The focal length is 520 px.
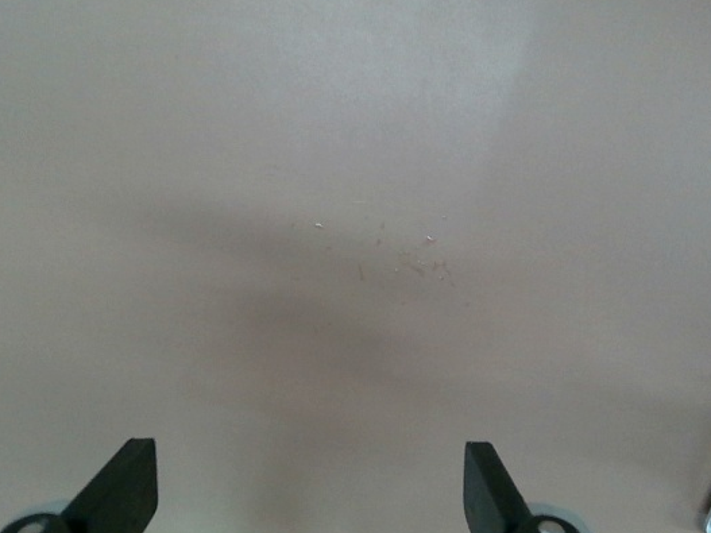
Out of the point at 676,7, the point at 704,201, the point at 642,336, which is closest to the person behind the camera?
the point at 676,7

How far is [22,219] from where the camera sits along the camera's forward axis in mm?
532

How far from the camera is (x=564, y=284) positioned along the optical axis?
55.1cm

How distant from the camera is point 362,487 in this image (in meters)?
0.616

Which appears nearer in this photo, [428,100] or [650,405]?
[428,100]

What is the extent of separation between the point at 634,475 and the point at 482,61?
0.495 meters

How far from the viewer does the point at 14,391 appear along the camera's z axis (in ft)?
1.916

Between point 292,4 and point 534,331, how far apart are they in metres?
0.411

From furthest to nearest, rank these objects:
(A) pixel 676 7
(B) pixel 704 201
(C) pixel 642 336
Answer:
(C) pixel 642 336, (B) pixel 704 201, (A) pixel 676 7

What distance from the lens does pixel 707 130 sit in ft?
1.673

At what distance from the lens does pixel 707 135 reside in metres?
0.511

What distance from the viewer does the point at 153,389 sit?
1.912ft

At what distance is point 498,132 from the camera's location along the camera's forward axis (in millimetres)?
510

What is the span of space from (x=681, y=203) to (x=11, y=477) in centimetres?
80.7

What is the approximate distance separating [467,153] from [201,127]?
0.263 metres

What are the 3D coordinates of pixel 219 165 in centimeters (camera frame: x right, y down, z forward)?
(-13.6, -10.1, 51.8)

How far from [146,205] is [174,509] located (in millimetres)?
366

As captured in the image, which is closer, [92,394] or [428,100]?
[428,100]

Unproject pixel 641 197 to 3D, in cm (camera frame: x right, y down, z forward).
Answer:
(28.8, -6.9, 52.7)

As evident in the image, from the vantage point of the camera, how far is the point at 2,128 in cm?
50.8

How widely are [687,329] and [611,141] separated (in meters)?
0.224

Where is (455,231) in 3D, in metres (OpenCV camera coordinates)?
(0.102, -0.036, 0.536)

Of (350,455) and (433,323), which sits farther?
(350,455)
